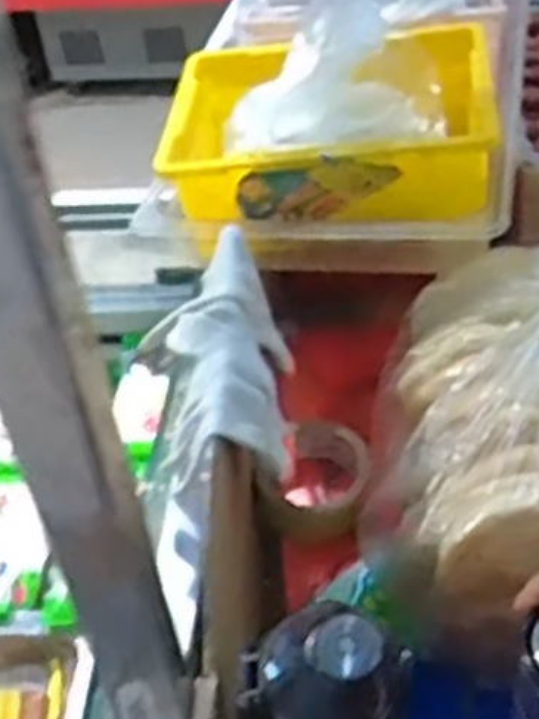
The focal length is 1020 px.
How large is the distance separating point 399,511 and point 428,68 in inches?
16.85

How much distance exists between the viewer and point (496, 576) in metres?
0.662

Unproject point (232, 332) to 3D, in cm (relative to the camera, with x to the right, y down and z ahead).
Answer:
(-2.5, -1.8, 69.1)

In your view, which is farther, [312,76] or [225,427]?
[312,76]

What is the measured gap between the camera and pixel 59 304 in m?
0.320

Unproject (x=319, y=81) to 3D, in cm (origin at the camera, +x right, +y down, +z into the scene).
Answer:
(4.2, -23.2, 83.1)

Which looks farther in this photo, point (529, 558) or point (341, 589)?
point (341, 589)

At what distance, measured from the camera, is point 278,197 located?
0.885 meters

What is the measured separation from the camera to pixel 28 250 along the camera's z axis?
0.308 metres

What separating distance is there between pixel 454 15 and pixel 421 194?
0.242 meters

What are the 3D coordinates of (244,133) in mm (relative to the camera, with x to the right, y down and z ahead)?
(-21, -188, 835)

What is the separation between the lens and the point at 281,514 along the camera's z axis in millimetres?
815

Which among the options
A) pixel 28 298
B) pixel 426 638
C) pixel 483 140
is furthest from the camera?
pixel 483 140

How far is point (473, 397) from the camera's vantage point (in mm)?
732

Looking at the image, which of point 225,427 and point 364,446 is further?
point 364,446

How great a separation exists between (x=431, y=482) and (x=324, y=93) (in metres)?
0.337

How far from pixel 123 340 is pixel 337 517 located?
520 mm

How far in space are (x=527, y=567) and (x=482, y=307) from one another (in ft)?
0.730

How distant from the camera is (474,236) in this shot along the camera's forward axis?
31.68 inches

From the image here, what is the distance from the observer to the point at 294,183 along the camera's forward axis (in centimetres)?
87.3

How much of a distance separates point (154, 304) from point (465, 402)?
59.8 cm

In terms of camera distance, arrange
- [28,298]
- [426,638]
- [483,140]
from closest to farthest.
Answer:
[28,298] < [426,638] < [483,140]

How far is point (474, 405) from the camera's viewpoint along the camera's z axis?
0.726 m
